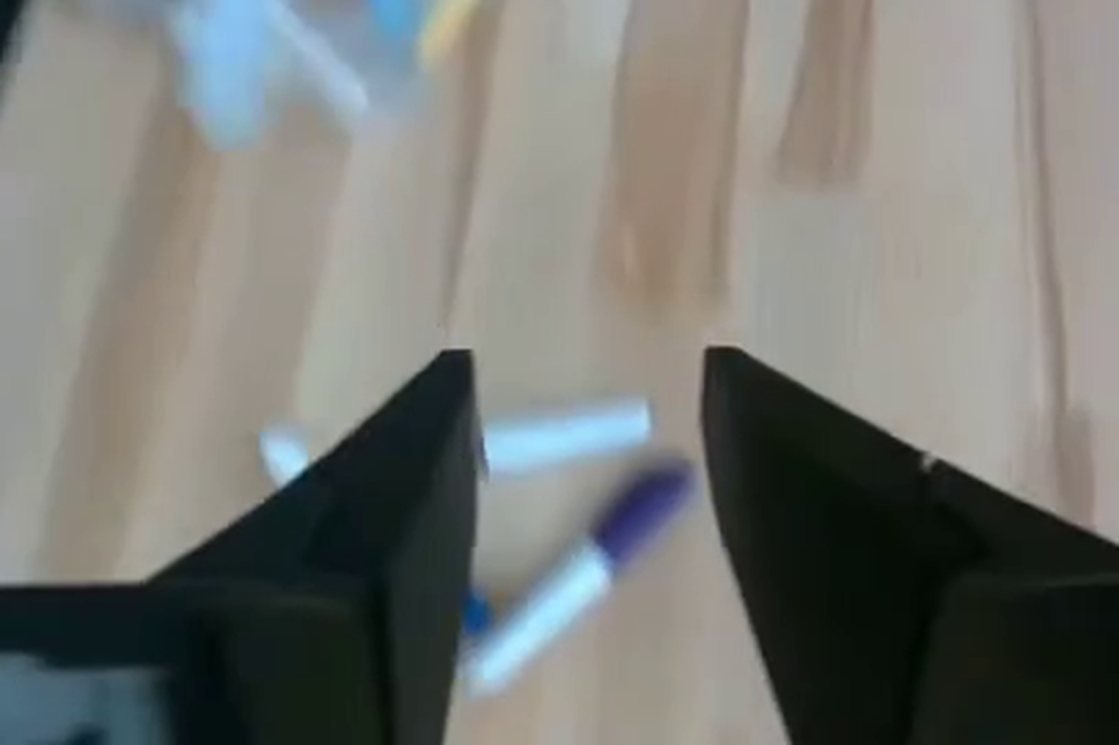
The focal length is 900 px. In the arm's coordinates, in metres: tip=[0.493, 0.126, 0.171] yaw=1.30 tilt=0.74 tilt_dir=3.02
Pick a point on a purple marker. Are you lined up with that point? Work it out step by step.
Purple marker: at (652, 498)
Spot straight below the gripper: (639, 514)
Error right in the image ≈ 0.004 m
Error up in the image ≈ 0.004 m
Image right, in the arm's axes = (cos(yaw), sin(yaw)) = (cos(1.30), sin(1.30)) = (0.267, 0.964)
Image up, in the arm's axes = (-sin(yaw), cos(yaw)) = (-0.964, 0.267)
Move = error right × image right + error up × image up = 0.004 × (0.267, 0.964) + 0.004 × (-0.964, 0.267) = (-0.003, 0.005) m
Target = tip + move = (0.493, 0.126) + (-0.003, 0.005) = (0.490, 0.131) m
Length of the move = √((-0.003)² + 0.005²) = 0.006 m
Lined up (within 0.02 m)? 0.006 < 0.02, so yes
